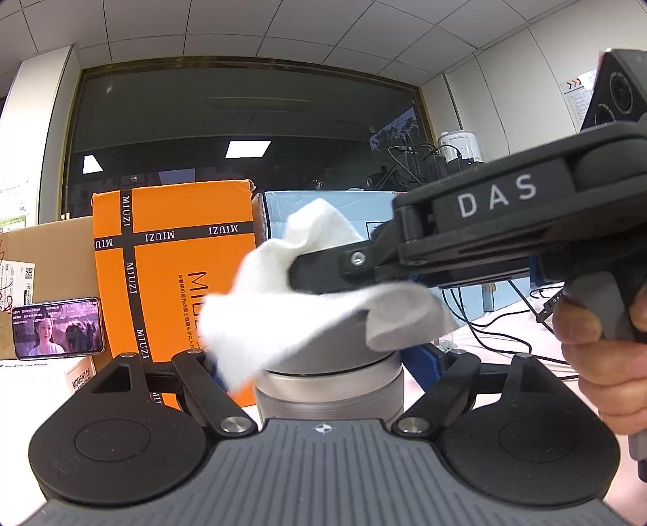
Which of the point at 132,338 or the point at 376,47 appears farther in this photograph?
the point at 376,47

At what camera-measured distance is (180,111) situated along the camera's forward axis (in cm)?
203.6

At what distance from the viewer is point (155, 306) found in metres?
0.306

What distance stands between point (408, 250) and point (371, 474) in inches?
2.11

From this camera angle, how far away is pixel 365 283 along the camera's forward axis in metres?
0.107

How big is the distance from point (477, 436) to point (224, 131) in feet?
8.855

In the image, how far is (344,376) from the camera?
0.106 meters

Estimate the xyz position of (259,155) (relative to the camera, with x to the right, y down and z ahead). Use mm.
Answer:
(-588, -985, 2589)

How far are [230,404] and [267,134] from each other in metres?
2.773

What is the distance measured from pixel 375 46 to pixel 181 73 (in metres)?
1.599

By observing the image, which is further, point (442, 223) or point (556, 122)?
point (556, 122)

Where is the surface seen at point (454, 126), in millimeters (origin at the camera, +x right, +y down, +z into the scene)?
(1249, -1324, 2494)

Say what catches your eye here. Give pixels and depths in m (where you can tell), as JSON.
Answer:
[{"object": "silver-grey round container", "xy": [330, 389], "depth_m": 0.106}, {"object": "white cloth", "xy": [291, 320]}, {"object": "phone", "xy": [57, 328]}, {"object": "orange box", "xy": [174, 263], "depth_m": 0.317}]

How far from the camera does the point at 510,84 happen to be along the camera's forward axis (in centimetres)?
184.4

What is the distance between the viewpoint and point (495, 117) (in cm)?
207.9

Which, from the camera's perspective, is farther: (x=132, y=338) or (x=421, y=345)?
(x=132, y=338)

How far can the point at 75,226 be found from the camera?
1.037ft

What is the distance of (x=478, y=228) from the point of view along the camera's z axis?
2.46 inches
